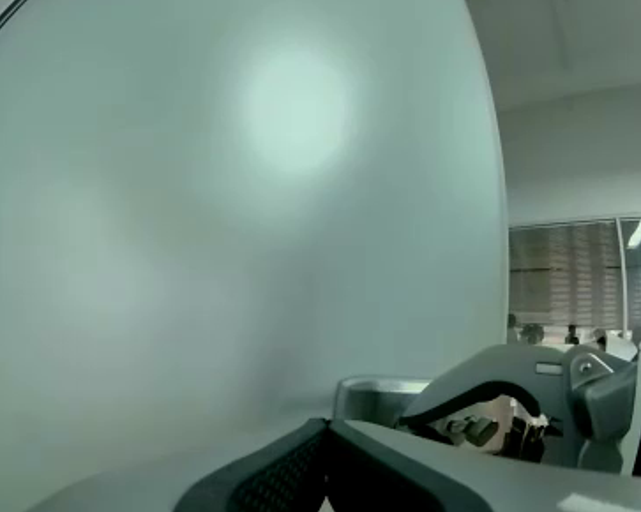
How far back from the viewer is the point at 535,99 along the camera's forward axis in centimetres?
207.3

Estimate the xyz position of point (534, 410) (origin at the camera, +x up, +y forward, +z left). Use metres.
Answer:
(-0.081, 0.107, -0.119)

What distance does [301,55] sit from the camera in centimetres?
24.3

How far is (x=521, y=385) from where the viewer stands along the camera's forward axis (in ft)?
0.380

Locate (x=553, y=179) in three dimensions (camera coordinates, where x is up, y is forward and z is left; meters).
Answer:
(0.882, 2.234, -2.385)

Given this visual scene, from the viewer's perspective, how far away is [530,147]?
225.5cm

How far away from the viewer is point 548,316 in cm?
272.5

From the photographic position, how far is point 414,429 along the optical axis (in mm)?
150

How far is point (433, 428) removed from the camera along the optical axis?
0.151 m

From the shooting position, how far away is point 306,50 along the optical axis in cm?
24.7

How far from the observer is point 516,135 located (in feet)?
7.522
